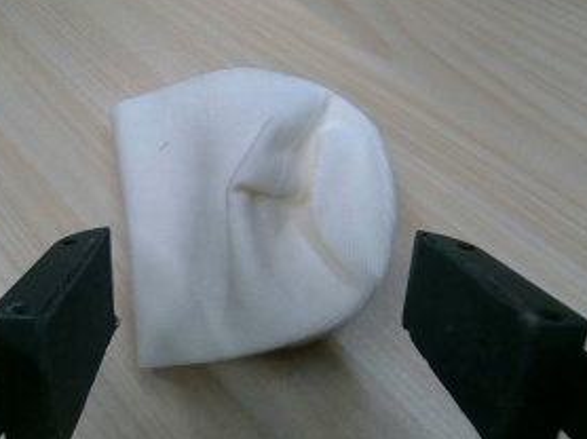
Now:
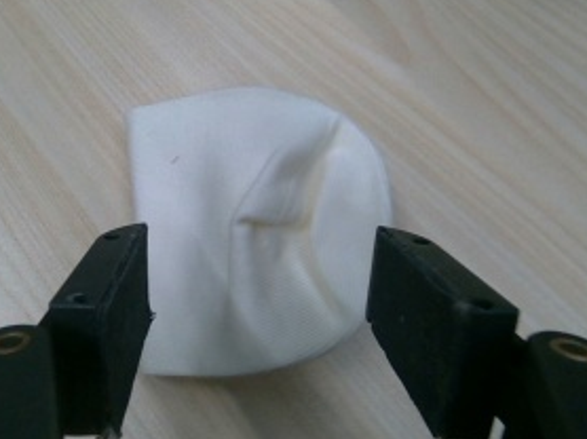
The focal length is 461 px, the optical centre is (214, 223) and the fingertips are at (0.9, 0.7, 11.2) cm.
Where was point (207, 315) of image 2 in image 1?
[207, 295]
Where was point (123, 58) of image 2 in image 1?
[106, 65]
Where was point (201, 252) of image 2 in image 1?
[196, 232]
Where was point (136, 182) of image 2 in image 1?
[123, 173]
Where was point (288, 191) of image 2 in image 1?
[283, 161]
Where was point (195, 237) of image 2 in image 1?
[188, 218]
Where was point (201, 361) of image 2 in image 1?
[205, 345]
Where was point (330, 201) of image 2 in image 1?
[328, 172]
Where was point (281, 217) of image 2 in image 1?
[278, 187]
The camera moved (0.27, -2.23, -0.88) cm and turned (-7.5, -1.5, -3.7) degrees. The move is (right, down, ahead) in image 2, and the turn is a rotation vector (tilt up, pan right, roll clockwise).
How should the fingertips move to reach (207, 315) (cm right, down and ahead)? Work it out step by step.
Same point in image 1: (207, 295)
Lens distortion: small
Corrected for the turn = (207, 295) rotated by (7.5, 1.5, 3.7) degrees = (216, 234)
Shift in y = 234 - 315 = -81 px
Pixels from centre = 234 - 223 = 11 px
Depth = (focal length * move down - pixels from centre * move ahead) / shift = (461 * (-2.23) - 11 * (-0.88)) / (-81) = (-1028.03 - (-9.68)) / (-81) = -1018.35 / (-81) = 12.6 cm
Right of the camera = (x - centre x) * depth / focal length = (207 - 214) * 12.6 / 461 = -0.2 cm
Down from the camera = (y - centre y) * depth / focal length = (315 - 223) * 12.6 / 461 = 2.5 cm
Offset = (right, down, depth) - fingertips = (-0.2, 2.5, 12.6) - (0.9, 0.7, 11.2) = (-1.1, 1.8, 1.4) cm
Would the fingertips close on that exact spot? no
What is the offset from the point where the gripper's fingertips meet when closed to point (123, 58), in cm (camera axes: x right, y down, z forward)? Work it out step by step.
Same point in image 1: (106, 65)
Lens distortion: small
Corrected for the turn = (106, 65) rotated by (7.5, 1.5, 3.7) degrees = (126, -12)
Shift in y = -12 - 58 = -70 px
Pixels from centre = -12 - 223 = -235 px
Depth = (focal length * move down - pixels from centre * move ahead) / shift = (461 * (-2.23) - (-235) * (-0.88)) / (-70) = (-1028.03 - 206.8) / (-70) = -1234.83 / (-70) = 17.6 cm
Right of the camera = (x - centre x) * depth / focal length = (123 - 214) * 17.6 / 461 = -3.5 cm
Down from the camera = (y - centre y) * depth / focal length = (58 - 223) * 17.6 / 461 = -6.3 cm
Offset = (right, down, depth) - fingertips = (-3.5, -6.3, 17.6) - (0.9, 0.7, 11.2) = (-4.4, -7.0, 6.4) cm
Would the fingertips close on that exact spot? no
